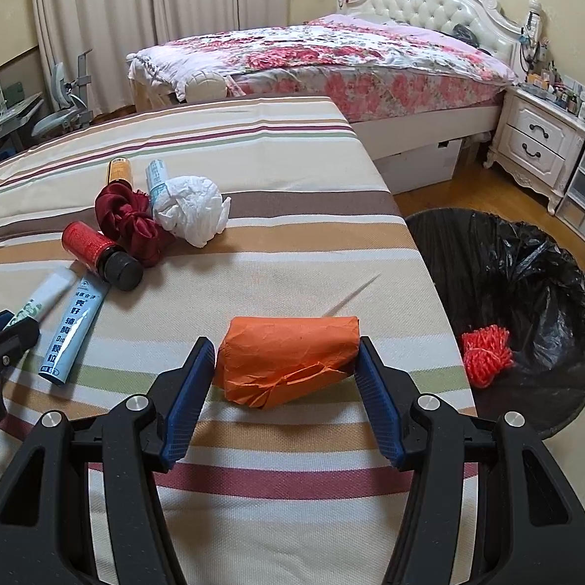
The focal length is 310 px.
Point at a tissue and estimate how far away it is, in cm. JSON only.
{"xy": [191, 208], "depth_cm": 15.9}
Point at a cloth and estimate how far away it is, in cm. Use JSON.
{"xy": [271, 360], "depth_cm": 10.4}
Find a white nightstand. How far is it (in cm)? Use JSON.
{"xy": [535, 152], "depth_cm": 114.0}
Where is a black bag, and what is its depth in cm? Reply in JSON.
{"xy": [497, 271], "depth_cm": 29.3}
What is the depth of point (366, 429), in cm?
10.7
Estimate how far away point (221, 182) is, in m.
0.229
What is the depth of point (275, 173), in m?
0.232
